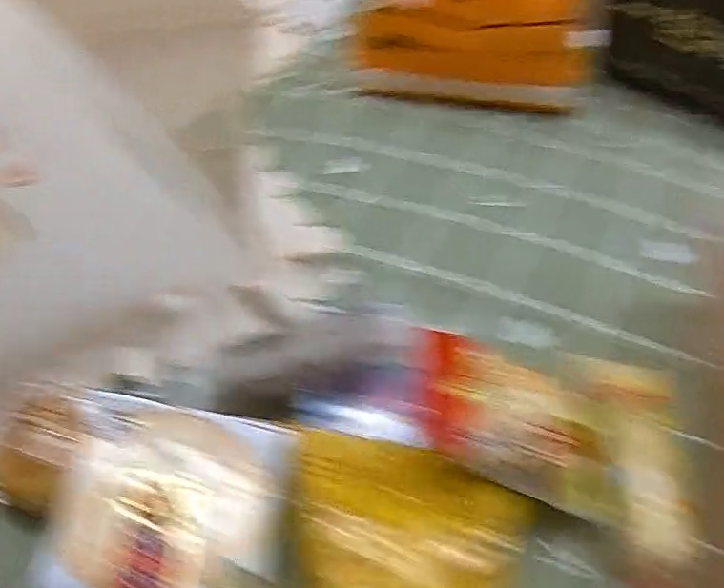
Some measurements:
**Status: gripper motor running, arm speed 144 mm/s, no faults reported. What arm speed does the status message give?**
144 mm/s

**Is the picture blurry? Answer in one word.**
Yes

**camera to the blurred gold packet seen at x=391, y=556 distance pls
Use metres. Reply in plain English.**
It's roughly 0.219 m from the lens.

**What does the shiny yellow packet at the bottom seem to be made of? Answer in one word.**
Plastic

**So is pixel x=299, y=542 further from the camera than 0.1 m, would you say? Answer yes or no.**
Yes

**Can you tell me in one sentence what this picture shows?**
It is a motion-blurred view of several colourful packets and a large pale bag-like object on a greenish surface with white lines.

